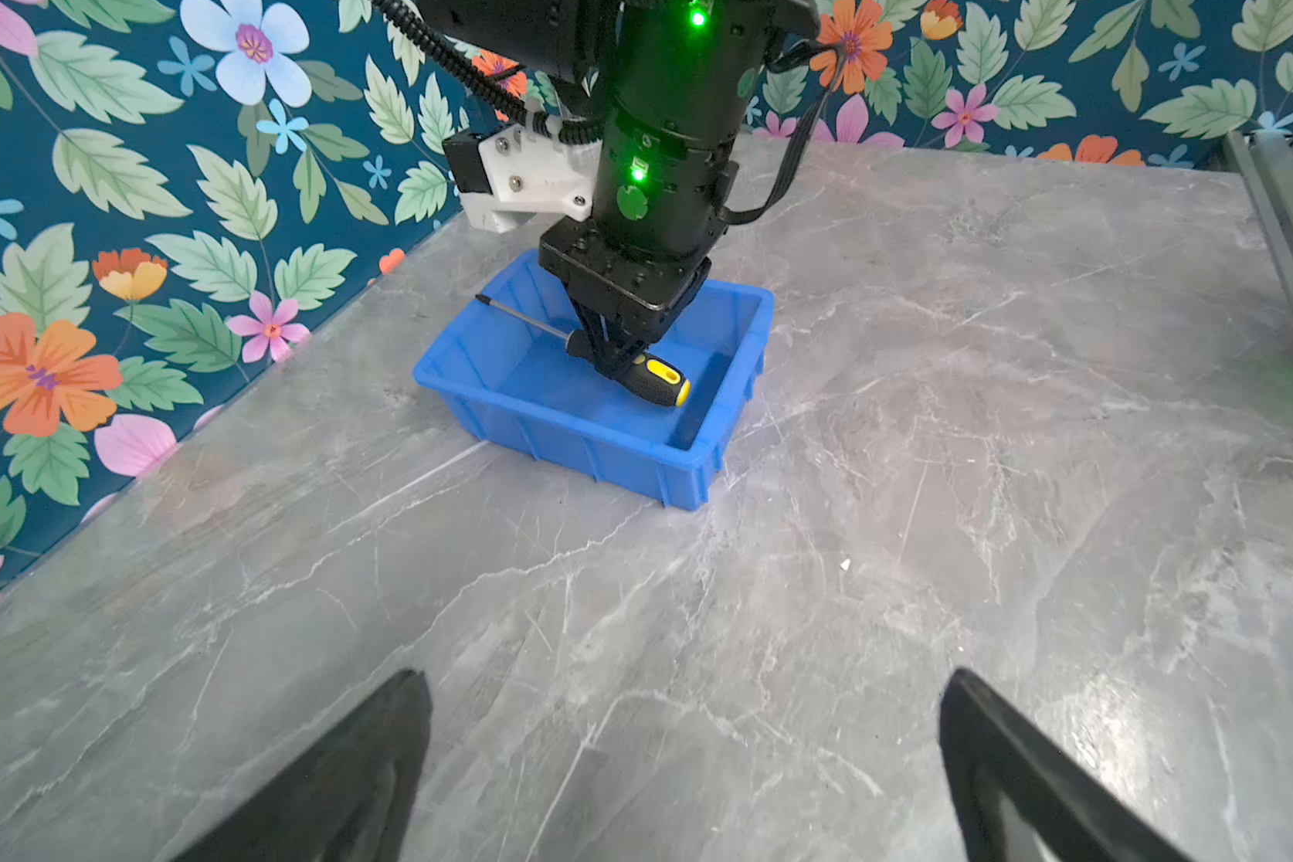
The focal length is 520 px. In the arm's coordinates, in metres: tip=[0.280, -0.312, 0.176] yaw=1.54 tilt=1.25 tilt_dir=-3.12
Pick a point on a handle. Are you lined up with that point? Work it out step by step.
Handle: at (657, 380)
Spot straight below the gripper: (750, 836)
Offset right in the image ≈ -0.037 m
Offset up in the image ≈ 0.201 m
Image right, in the arm's axes = (cos(yaw), sin(yaw)) = (cos(1.54), sin(1.54)) = (0.031, 1.000)
Image up, in the arm's axes = (-sin(yaw), cos(yaw)) = (-1.000, 0.031)
Move = offset right × image right + offset up × image up = -0.037 × (0.031, 1.000) + 0.201 × (-1.000, 0.031) = (-0.202, -0.031) m
New position = tip + move = (0.280, -0.312) + (-0.202, -0.031) = (0.078, -0.343) m
Distance to move = √((-0.202)² + (-0.031)²) = 0.204 m
Lined up (within 0.02 m)? 0.204 ≥ 0.02, so no
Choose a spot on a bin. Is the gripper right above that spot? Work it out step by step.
Bin: at (576, 436)
Spot straight below the gripper: (750, 836)
Offset right in the image ≈ -0.082 m
Offset up in the image ≈ 0.164 m
Image right, in the arm's axes = (cos(yaw), sin(yaw)) = (cos(1.54), sin(1.54)) = (0.031, 1.000)
Image up, in the arm's axes = (-sin(yaw), cos(yaw)) = (-1.000, 0.031)
Move = offset right × image right + offset up × image up = -0.082 × (0.031, 1.000) + 0.164 × (-1.000, 0.031) = (-0.167, -0.077) m
New position = tip + move = (0.280, -0.312) + (-0.167, -0.077) = (0.113, -0.389) m
Distance to move = √((-0.167)² + (-0.077)²) = 0.184 m
Lined up (within 0.02 m)? 0.184 ≥ 0.02, so no
